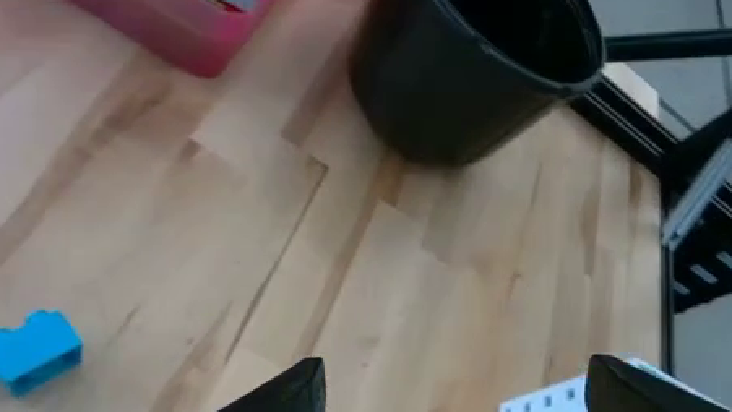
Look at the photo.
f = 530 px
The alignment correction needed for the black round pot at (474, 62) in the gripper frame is 2.7 cm to the right and 7.5 cm up.
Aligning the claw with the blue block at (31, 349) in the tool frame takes 17.5 cm to the left and 4.7 cm down.
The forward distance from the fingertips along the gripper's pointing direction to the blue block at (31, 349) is 10.4 cm.
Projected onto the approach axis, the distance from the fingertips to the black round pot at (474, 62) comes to 25.5 cm.
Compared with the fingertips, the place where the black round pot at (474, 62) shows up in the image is higher.
